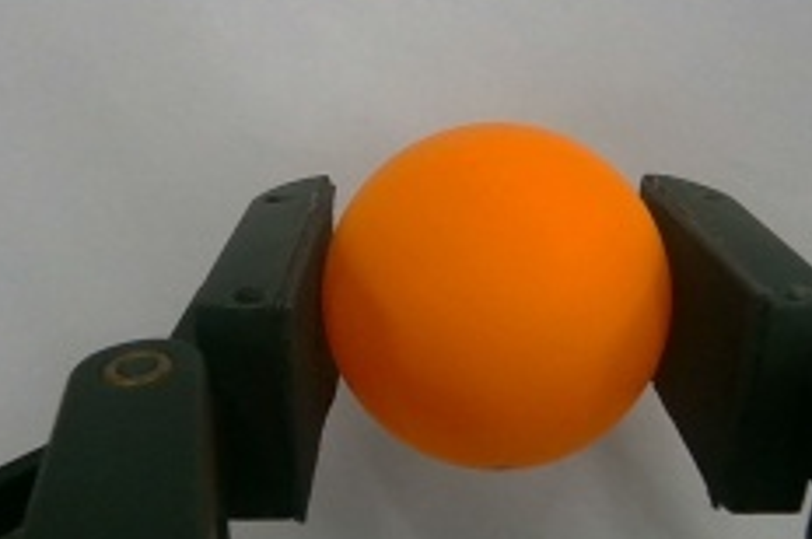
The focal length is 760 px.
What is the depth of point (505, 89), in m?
0.14
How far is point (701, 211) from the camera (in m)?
0.10
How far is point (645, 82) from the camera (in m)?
0.14
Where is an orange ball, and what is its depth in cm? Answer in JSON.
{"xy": [498, 281], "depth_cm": 8.6}
